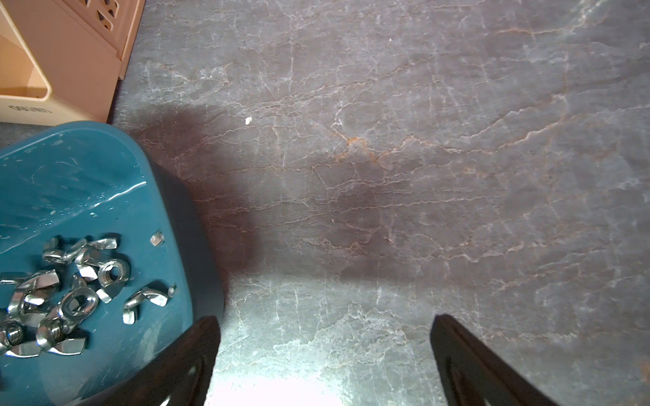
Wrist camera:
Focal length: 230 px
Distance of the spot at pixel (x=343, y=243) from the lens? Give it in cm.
Approx. 18.2cm
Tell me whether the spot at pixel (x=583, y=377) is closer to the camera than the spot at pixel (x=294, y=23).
Yep
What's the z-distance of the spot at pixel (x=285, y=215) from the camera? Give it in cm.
Approx. 18.7cm
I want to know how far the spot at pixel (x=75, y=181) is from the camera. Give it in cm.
Approx. 16.5cm
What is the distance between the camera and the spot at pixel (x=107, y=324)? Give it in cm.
Approx. 17.5cm
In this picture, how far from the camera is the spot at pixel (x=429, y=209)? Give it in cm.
Approx. 18.5cm
